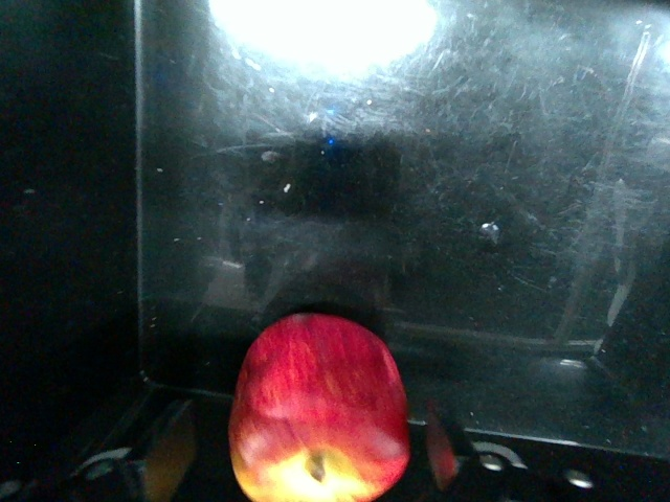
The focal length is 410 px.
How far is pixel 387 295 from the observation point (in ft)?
0.612

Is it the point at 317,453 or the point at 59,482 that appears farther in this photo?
the point at 317,453

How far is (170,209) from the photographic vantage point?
0.173 meters

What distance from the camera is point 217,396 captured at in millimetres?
208

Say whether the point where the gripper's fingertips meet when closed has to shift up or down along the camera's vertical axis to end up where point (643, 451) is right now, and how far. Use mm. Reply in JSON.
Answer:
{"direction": "down", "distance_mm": 44}

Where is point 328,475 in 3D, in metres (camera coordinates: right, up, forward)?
(-0.003, -0.073, 0.134)

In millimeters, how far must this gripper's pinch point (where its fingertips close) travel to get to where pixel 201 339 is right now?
69

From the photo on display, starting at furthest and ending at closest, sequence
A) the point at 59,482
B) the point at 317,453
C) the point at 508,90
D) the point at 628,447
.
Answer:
the point at 628,447, the point at 508,90, the point at 317,453, the point at 59,482

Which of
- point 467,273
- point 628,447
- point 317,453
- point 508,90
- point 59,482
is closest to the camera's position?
point 59,482

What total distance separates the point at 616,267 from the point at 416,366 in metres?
0.101

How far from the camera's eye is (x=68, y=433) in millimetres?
160

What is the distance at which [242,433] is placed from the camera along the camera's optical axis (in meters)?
0.141

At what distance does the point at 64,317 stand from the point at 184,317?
0.178 ft

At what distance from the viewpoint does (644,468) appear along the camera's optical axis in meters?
0.213

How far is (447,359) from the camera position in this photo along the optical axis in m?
0.199

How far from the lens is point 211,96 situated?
156 millimetres

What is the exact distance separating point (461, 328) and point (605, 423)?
10.0 cm

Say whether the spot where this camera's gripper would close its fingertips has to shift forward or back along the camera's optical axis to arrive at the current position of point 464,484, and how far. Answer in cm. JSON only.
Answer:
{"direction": "back", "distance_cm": 6.9}

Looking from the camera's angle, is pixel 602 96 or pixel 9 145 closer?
pixel 9 145

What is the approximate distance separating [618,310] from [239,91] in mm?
194

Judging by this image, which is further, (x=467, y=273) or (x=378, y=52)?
(x=467, y=273)

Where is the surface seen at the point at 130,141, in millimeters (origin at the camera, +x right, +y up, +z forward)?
(-83, 45, 160)

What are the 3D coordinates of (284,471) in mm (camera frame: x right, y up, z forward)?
(-18, -71, 133)

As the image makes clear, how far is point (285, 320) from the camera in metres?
0.169

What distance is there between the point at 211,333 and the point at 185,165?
8.0 centimetres

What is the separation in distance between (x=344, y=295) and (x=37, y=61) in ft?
0.448

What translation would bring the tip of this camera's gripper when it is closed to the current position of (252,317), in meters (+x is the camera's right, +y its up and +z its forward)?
(-0.030, 0.033, 0.028)
